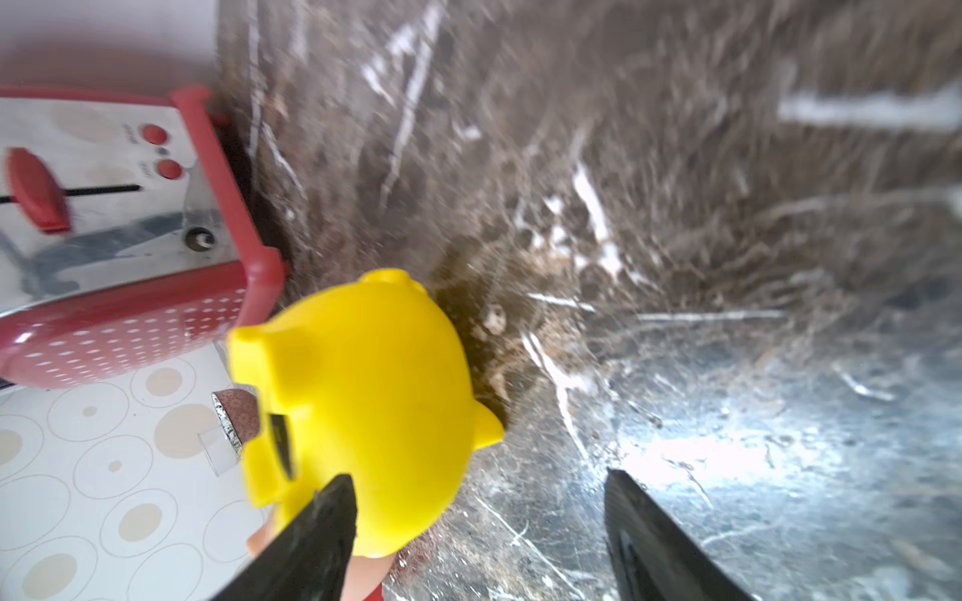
**Question:** How far off is the red polka-dot toaster from the hand's fingertips? A rough figure will do. Tell me briefly.
**Answer:** The fingertips are 12 inches from the red polka-dot toaster.

**Question:** Up or down in my own frame, to aim at the red button at 152,132? Tell me briefly.
**Answer:** Up from the camera's view.

**Question:** Give me the depth of the red button at 152,132. A rough figure will do. Tell me briefly.
**Answer:** Roughly 10 inches.

**Question:** If the gripper were to line up with the red button at 152,132, would it shift left or right? Tell me briefly.
**Answer:** Left for the red button at 152,132.

